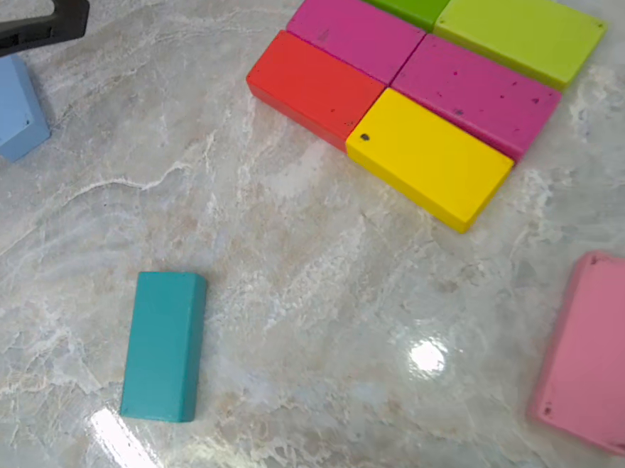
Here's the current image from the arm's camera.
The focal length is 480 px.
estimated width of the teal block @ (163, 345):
33 mm
